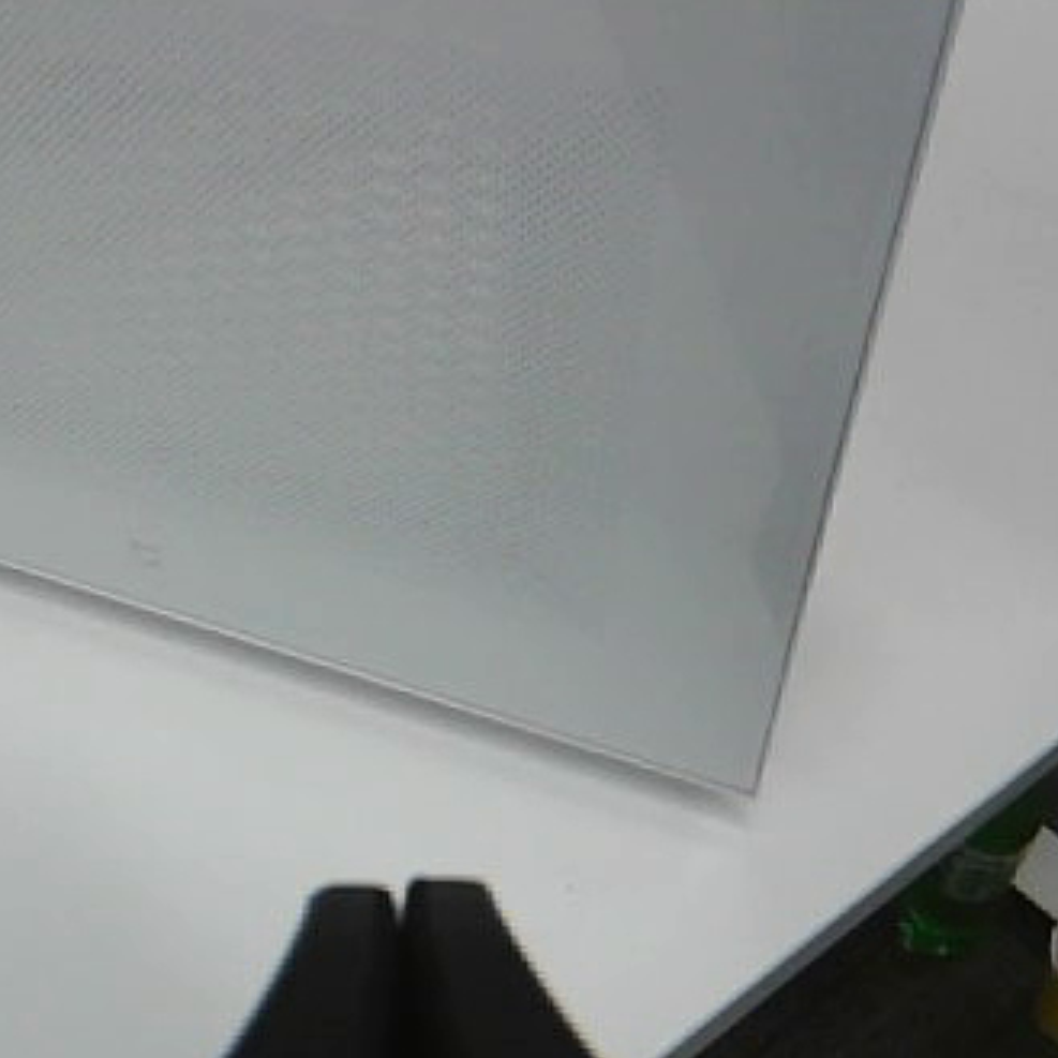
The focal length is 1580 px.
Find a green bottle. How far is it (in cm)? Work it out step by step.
Location: (953, 902)
Opposite edges: (904, 949), (1033, 838)
Size in the image = √((1033 - 904)² + (949 - 838)²) = 170 px
Actual size ≈ 13.4 cm
Depth = focal length × actual size / size in the image = 1580 × 13.4 / 170 = 124.5 cm
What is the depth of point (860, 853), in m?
0.413
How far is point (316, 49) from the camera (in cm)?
28.3
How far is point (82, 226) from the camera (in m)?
0.342
